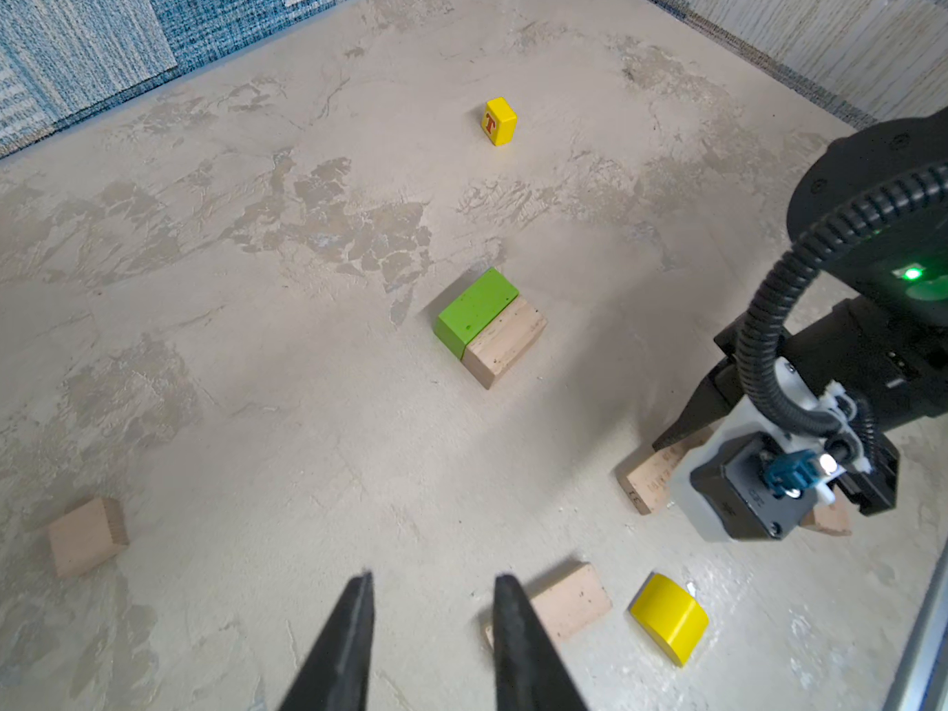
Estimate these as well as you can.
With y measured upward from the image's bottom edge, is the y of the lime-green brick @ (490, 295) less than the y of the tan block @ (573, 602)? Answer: No
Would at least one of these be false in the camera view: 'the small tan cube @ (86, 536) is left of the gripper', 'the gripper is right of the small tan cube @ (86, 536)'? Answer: No
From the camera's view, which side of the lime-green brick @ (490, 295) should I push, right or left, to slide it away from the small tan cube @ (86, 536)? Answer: Left
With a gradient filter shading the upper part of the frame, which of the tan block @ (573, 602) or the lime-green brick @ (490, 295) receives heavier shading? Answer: The lime-green brick
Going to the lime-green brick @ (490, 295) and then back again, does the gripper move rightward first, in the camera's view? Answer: Yes
